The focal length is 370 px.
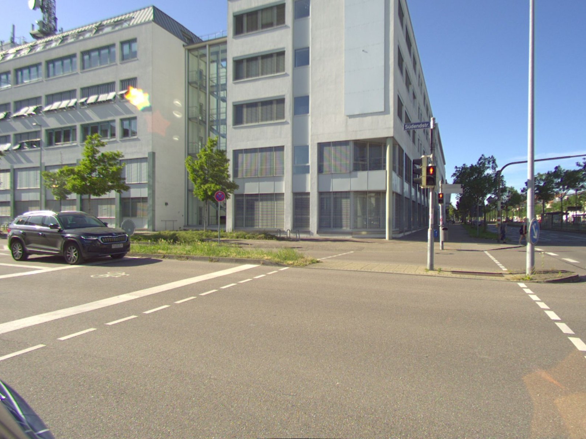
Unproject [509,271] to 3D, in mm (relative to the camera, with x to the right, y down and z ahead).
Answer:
(5949, 1400, 9875)

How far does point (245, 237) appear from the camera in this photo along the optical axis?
80.0 feet

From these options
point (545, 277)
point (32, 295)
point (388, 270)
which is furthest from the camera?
point (388, 270)

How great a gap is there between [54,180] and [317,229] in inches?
909

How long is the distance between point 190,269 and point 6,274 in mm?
4749

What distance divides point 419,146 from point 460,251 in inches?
1027

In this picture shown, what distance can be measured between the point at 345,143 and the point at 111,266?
729 inches

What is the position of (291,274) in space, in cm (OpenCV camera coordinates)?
(-2, 142, 962)

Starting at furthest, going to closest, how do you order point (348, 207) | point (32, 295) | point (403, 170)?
point (403, 170)
point (348, 207)
point (32, 295)

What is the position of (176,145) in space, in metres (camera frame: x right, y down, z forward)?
(-11.29, -7.01, 35.89)

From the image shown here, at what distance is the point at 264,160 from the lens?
28344mm

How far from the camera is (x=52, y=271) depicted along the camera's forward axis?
415 inches

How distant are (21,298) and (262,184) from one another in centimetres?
2176

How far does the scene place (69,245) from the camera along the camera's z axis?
1172cm

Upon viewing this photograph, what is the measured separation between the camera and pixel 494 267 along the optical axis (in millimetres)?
11084

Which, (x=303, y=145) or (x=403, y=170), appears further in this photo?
(x=403, y=170)

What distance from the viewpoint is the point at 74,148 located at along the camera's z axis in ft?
122

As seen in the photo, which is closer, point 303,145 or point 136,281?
point 136,281

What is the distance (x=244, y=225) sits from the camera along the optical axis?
1152 inches

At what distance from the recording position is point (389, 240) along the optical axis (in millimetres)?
24367

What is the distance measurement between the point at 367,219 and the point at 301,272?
16803 mm

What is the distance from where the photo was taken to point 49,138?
3962 cm

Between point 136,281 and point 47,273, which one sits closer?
point 136,281
